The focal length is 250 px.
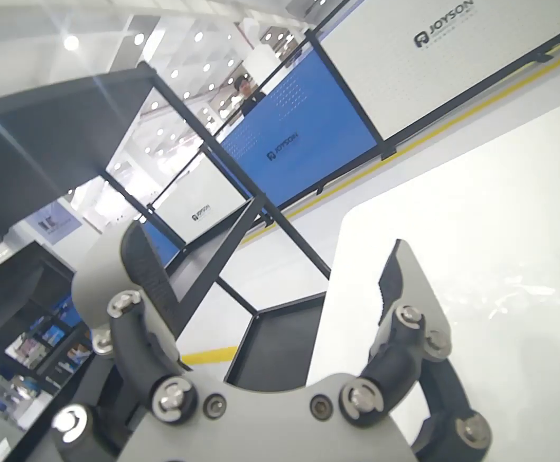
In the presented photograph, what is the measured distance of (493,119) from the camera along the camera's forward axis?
1.461 m

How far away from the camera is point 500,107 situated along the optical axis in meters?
1.507

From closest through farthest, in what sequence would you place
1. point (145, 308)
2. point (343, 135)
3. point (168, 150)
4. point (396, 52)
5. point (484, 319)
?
point (145, 308)
point (484, 319)
point (396, 52)
point (343, 135)
point (168, 150)

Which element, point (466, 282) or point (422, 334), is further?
point (466, 282)

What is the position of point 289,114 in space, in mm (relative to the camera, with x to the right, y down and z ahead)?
(81, -999, 2160)

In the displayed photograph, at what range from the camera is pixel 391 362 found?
0.226 ft

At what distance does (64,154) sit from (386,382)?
24.34 inches

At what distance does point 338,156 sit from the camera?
2.262 m

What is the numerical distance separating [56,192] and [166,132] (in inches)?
175.12

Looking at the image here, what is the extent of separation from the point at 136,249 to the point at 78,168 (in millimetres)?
616

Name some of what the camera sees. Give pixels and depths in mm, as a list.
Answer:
- black metal rack [56, 161]: 446 mm

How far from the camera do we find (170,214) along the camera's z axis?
3.137m

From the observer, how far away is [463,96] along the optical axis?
1772 mm

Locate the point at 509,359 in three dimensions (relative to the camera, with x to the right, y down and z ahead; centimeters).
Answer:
(14.7, 8.3, 15.7)

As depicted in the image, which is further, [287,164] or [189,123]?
[287,164]

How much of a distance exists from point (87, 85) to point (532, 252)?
0.588 meters

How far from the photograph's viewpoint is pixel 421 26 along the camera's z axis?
1612 mm

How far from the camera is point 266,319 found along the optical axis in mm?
837
